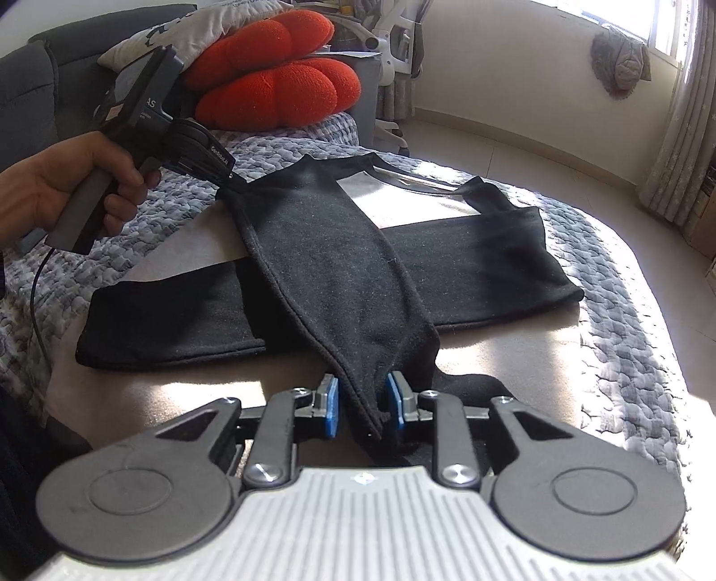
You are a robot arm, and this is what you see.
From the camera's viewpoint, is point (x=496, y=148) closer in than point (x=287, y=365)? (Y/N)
N.
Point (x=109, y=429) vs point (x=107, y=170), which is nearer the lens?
point (x=109, y=429)
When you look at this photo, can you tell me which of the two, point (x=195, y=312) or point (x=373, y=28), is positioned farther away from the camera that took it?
point (x=373, y=28)
